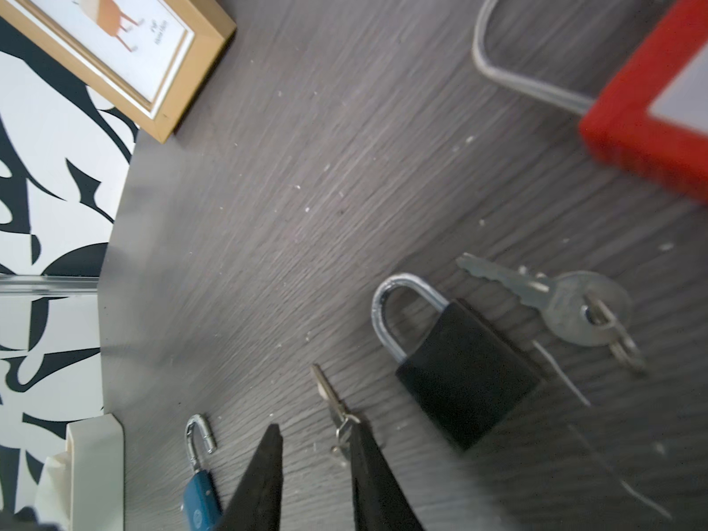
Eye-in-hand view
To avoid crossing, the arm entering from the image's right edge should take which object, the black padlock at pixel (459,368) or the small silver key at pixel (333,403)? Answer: the black padlock
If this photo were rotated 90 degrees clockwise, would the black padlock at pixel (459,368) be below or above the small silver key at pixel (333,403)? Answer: below
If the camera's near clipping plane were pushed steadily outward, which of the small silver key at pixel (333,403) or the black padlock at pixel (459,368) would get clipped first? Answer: the black padlock
